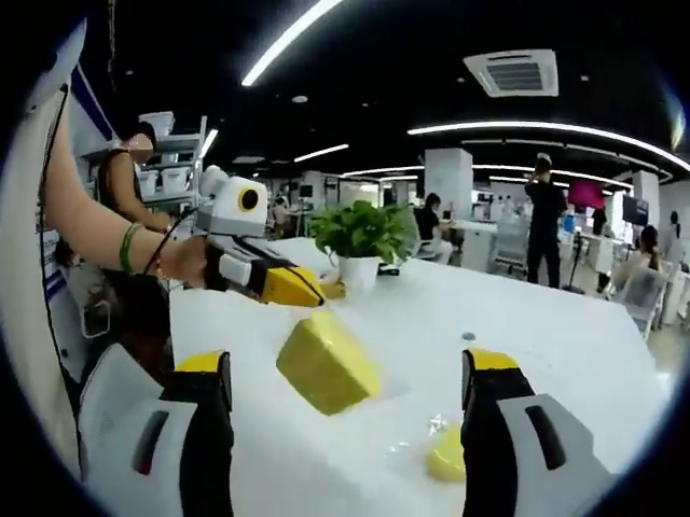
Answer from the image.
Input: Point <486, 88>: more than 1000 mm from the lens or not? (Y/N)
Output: Y
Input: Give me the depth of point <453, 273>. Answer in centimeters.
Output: 99 cm
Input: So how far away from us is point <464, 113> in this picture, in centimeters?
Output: 302 cm
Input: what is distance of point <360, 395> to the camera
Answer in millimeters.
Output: 154 mm
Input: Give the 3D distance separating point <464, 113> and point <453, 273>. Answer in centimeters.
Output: 361 cm
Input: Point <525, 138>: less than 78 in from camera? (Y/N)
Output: N
